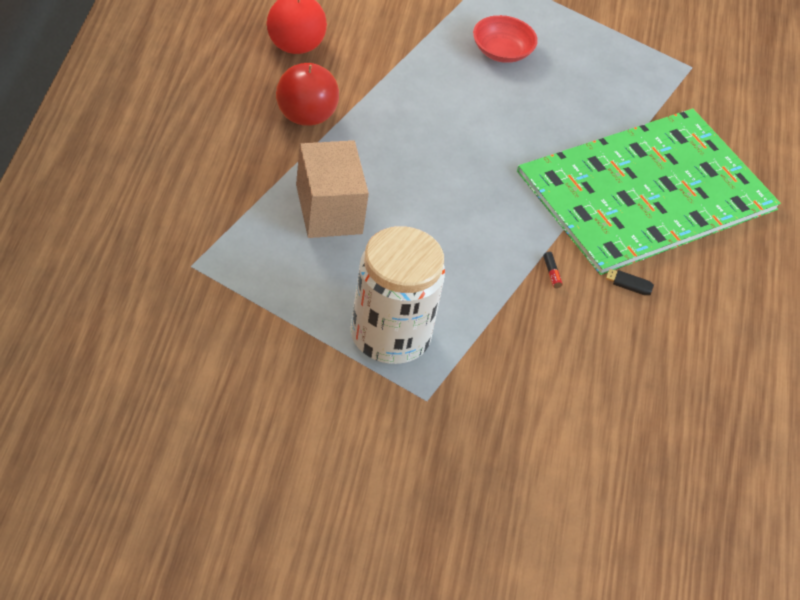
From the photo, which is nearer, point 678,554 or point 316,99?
point 678,554

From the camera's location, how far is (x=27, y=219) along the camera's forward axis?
62.79 inches

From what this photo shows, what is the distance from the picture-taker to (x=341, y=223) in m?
1.616

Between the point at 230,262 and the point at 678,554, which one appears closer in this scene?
the point at 678,554

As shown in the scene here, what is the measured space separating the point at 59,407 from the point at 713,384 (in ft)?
2.144

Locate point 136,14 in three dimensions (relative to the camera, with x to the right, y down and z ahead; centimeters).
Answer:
(-31.5, -34.2, 182.6)

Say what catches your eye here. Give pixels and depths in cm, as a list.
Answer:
- book [647,190]: 171.7 cm
- battery [552,269]: 162.3 cm

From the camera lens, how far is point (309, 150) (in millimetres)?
1618

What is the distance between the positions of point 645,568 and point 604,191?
0.476m

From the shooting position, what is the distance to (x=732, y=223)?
170.9cm

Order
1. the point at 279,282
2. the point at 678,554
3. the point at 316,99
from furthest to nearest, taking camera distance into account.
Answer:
1. the point at 316,99
2. the point at 279,282
3. the point at 678,554

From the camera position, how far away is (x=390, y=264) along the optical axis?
1.447 meters

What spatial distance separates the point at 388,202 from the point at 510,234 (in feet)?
0.453

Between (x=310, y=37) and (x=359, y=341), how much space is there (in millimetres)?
436

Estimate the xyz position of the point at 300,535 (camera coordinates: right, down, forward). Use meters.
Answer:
(-0.090, 0.214, 1.387)

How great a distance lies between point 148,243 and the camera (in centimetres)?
159.3

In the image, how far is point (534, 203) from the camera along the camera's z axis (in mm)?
1698

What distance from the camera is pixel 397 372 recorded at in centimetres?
152.1
